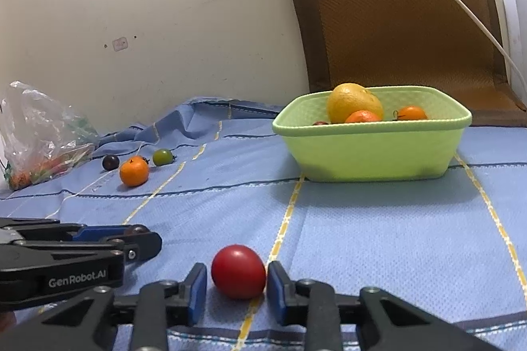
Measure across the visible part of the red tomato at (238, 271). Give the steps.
Actual span ≈ 2.8 cm
Edge pixels: (238, 244), (238, 300)
Span in pixels = 300 − 244 = 56 px
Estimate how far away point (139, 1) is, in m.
0.47
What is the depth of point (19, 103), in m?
0.47
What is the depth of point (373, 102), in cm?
28.2
